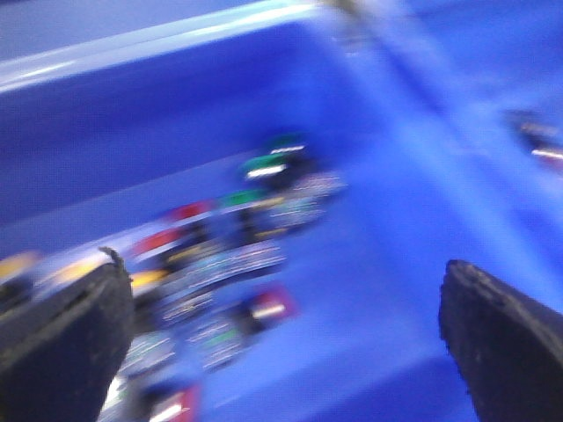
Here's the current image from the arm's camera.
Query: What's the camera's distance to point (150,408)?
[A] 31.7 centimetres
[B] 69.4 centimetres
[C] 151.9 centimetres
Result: [A] 31.7 centimetres
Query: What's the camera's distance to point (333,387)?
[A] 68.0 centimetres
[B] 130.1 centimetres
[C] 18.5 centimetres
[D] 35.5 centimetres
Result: [D] 35.5 centimetres
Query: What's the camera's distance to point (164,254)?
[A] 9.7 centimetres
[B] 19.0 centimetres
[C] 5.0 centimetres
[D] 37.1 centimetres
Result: [D] 37.1 centimetres
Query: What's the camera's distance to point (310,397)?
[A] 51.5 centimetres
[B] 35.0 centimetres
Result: [B] 35.0 centimetres
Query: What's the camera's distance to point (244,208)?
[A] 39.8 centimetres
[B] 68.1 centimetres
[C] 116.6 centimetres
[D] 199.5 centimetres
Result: [A] 39.8 centimetres
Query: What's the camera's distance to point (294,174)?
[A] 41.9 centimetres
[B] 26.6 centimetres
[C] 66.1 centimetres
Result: [A] 41.9 centimetres
